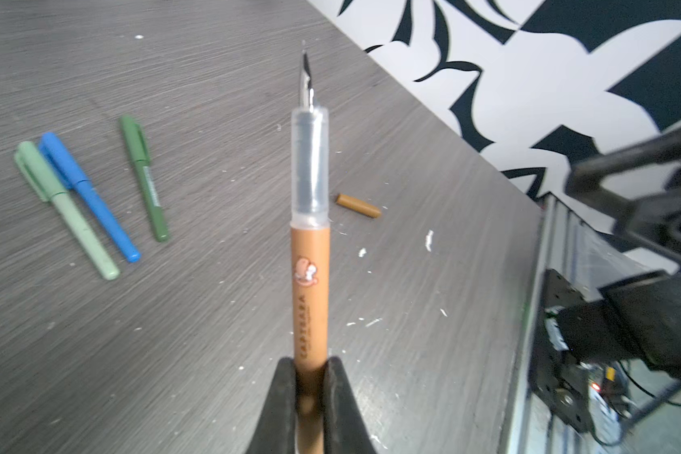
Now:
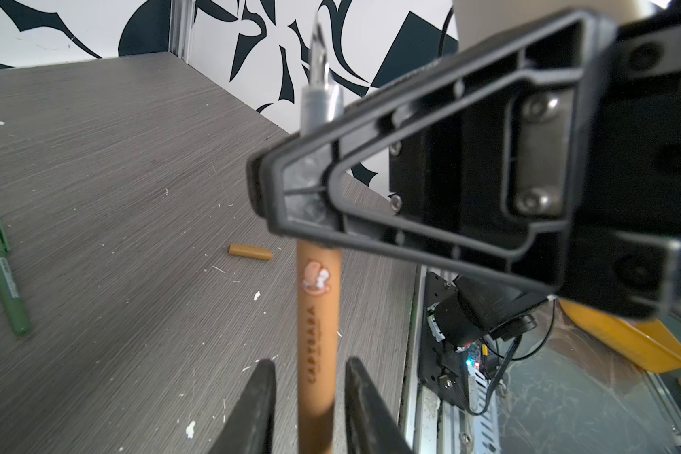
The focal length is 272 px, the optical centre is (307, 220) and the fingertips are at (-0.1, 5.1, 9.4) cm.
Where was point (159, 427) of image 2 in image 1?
[273, 358]
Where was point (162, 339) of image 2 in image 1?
[275, 275]
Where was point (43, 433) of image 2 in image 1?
[180, 334]
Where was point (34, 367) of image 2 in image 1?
[171, 273]
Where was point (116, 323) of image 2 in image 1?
[236, 249]
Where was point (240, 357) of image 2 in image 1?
[345, 311]
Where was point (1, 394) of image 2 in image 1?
[148, 290]
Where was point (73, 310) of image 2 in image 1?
[201, 229]
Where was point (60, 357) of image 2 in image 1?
[191, 269]
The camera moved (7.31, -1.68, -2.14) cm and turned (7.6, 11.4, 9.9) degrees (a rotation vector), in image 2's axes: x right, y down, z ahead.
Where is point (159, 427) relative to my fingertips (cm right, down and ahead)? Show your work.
Same point in image 1: (273, 358)
Lens distortion: small
Without the rotation = (273, 358) rotated by (-7.6, -11.4, -9.9) degrees = (242, 423)
Shift in x = 242 - 159 = 83 px
Pixels from centre = 242 - 307 = -65 px
Depth = (focal length × move right - pixels from centre × move ahead) / shift = (272 × 7.31 - (-65) × (-2.14)) / 83 = (1988.32 - 139.1) / 83 = 1849.22 / 83 = 22.3 cm
Right of the camera ≈ -12.2 cm
Down from the camera ≈ 16.0 cm
Offset = (right, down, depth) - fingertips = (-12.2, 16.0, 22.3) - (-0.1, 5.1, 9.4) = (-12.1, 10.9, 12.9) cm
Between the fingers? no
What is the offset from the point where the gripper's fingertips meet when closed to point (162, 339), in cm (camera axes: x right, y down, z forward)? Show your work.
Same point in image 1: (275, 275)
Lens distortion: small
Without the rotation = (275, 275) rotated by (-7.6, -11.4, -9.9) degrees = (230, 327)
Shift in x = 230 - 162 = 68 px
Pixels from centre = 230 - 307 = -77 px
Depth = (focal length × move right - pixels from centre × move ahead) / shift = (272 × 7.31 - (-77) × (-2.14)) / 68 = (1988.32 - 164.78) / 68 = 1823.54 / 68 = 26.8 cm
Right of the camera ≈ -14.3 cm
Down from the camera ≈ 11.0 cm
Offset = (right, down, depth) - fingertips = (-14.3, 11.0, 26.8) - (-0.1, 5.1, 9.4) = (-14.2, 5.9, 17.4) cm
Between the fingers? no
